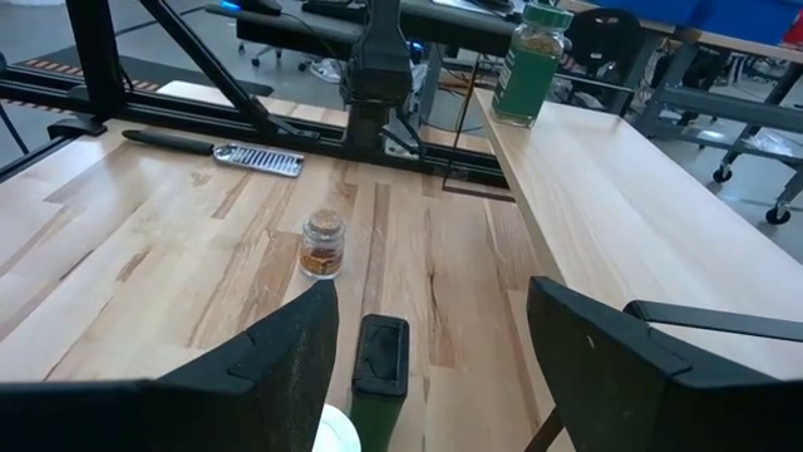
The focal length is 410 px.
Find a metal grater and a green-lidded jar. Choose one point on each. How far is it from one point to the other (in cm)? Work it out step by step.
Metal grater: pixel (257, 158), depth ≈ 55.3 cm
Green-lidded jar: pixel (540, 42), depth ≈ 36.6 cm
Gap in the image plane ≈ 32.7 cm
Depth gap = 55.3 − 36.6 = 18.7 cm
Distance = √(gap in the image plane² + depth gap²) = √(32.7² + 18.7²) = 37.7 cm
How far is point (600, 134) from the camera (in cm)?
44.8
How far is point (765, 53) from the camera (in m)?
2.14
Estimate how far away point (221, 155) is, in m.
0.54
